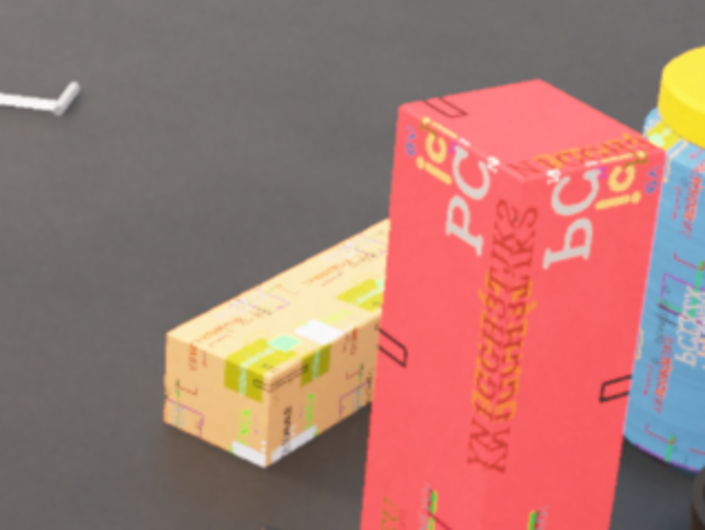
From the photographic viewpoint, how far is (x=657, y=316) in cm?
69.3

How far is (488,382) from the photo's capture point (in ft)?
1.491

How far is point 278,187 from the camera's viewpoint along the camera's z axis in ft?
2.961

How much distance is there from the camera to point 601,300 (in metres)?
0.460

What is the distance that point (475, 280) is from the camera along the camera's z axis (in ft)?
1.481

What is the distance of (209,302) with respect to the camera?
2.624 ft

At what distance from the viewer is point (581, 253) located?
450 mm
